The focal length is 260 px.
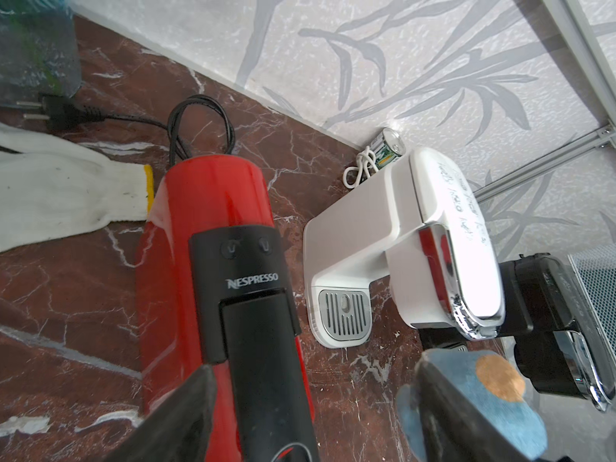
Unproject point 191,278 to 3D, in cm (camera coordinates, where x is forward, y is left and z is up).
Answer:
(16.0, 7.0, -2.7)

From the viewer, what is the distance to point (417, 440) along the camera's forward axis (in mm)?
350

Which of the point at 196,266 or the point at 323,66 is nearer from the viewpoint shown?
the point at 196,266

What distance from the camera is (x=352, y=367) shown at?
0.409 meters

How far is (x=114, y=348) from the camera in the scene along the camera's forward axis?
271 millimetres

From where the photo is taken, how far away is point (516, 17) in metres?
0.424

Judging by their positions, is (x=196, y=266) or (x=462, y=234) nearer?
(x=196, y=266)

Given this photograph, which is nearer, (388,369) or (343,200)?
(343,200)

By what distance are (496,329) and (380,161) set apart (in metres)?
0.442

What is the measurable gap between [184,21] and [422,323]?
1.773ft

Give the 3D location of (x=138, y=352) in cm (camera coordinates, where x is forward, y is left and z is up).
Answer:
(28.0, 17.9, -12.0)

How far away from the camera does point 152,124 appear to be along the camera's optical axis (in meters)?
0.375

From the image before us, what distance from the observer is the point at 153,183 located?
335 millimetres

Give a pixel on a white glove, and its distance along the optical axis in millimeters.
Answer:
[36, 200], 273 millimeters

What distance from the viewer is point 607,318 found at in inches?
20.08

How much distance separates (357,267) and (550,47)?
0.546 m

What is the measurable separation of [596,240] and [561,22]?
513 mm

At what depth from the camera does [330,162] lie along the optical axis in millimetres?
555
